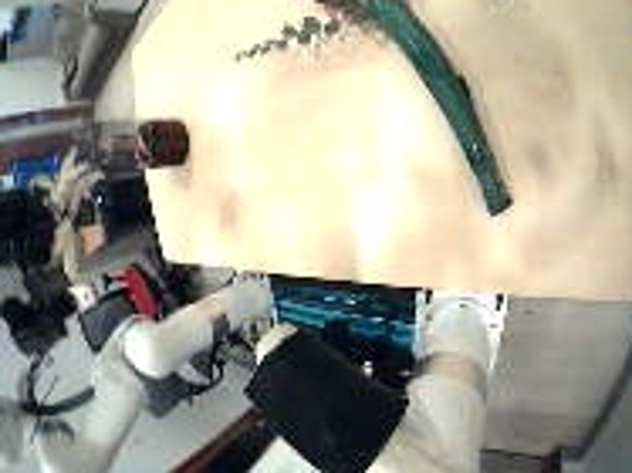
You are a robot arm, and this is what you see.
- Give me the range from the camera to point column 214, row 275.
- around 2000 millimetres
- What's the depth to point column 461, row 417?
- around 176 millimetres
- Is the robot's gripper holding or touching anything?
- I can't tell, because no gripper fingers are clearly visible closing on anything.
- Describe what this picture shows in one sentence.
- A wrist camera looks at a pale, wood-coloured surface with a long curved green object, a dark leafy-looking sprig and a small reddish-brown object on it, with white robot arm parts and a cluttered room beyond.
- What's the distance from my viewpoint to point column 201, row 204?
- around 582 millimetres
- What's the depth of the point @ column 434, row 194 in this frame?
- around 308 millimetres
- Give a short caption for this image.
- Robot arms beside a pale work surface
